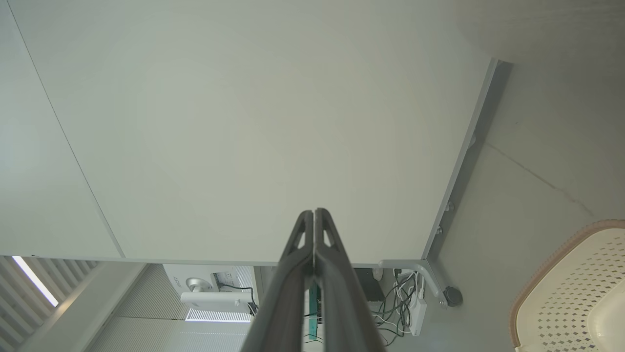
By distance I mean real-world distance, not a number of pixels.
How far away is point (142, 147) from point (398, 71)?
743 mm

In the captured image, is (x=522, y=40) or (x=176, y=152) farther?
(x=176, y=152)

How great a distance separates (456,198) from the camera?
858 mm

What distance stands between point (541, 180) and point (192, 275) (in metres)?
1.458

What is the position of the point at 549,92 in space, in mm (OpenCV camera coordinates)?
(529, -235, 513)

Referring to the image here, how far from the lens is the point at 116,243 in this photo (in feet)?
2.841

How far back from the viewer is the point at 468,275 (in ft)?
2.578

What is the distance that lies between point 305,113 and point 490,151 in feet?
1.816

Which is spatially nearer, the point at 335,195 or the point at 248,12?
the point at 248,12

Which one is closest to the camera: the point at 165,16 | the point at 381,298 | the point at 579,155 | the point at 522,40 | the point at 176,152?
the point at 522,40

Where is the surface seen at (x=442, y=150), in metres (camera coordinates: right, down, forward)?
(0.388, -0.137, 0.715)

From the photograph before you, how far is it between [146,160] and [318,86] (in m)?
0.549

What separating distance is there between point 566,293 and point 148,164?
40.33 inches

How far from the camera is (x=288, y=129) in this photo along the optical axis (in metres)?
0.675

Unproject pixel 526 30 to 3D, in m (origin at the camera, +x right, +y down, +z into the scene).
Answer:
(0.204, -0.160, 0.217)

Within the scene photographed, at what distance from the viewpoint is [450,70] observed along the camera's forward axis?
1.984ft

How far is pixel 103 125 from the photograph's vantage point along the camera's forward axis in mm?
642

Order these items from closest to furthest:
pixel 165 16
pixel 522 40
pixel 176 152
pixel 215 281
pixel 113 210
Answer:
pixel 522 40 → pixel 165 16 → pixel 176 152 → pixel 113 210 → pixel 215 281

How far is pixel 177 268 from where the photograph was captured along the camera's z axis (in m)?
1.261

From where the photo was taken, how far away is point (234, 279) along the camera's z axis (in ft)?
4.446

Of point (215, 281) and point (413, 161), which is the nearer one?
point (413, 161)

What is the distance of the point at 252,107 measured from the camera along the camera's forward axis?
2.112 ft

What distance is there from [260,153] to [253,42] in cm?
28.2
